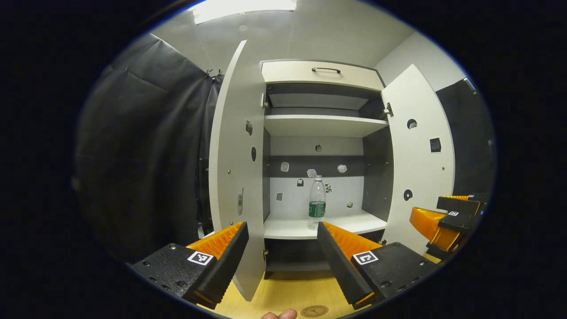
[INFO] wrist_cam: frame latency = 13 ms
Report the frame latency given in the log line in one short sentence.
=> The frame latency is 13 ms.
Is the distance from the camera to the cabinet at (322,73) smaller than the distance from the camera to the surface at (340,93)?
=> yes
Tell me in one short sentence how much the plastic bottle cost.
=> The photo can't show what the bottle cost.
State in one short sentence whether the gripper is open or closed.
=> The gripper is open.
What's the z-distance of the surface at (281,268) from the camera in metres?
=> 0.404 m
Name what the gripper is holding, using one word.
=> Nothing
